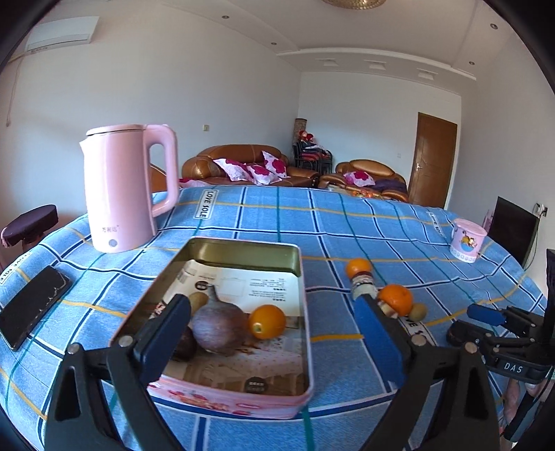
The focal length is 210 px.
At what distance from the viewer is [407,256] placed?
35.8 centimetres

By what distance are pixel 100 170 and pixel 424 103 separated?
4771 mm

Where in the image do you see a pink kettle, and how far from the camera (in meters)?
(125, 187), 0.281 meters

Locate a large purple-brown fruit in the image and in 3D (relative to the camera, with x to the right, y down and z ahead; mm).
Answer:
(219, 328), at (-41, 71, 152)

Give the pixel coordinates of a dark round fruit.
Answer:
(184, 343)

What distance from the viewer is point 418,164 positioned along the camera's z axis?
127.21 inches

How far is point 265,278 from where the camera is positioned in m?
0.278

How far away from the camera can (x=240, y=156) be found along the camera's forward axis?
2761mm

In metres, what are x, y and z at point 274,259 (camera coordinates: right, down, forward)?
(0.004, 0.030, 0.286)

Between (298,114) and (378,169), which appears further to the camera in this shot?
(298,114)

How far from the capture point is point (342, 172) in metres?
3.640

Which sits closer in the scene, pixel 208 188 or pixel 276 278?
pixel 276 278

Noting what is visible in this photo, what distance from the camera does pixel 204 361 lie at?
158 mm

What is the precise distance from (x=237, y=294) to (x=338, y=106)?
460.6 cm

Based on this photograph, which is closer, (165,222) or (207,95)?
(165,222)

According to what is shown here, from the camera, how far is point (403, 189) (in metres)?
3.074

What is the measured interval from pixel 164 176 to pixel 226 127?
2111 mm

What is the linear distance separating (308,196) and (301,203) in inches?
1.37

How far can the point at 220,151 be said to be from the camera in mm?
2550

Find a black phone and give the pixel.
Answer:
(33, 305)

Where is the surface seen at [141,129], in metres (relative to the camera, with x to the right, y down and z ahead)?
(-0.217, -0.179, 0.270)

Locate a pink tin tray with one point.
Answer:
(302,312)

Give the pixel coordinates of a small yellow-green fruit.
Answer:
(198, 300)
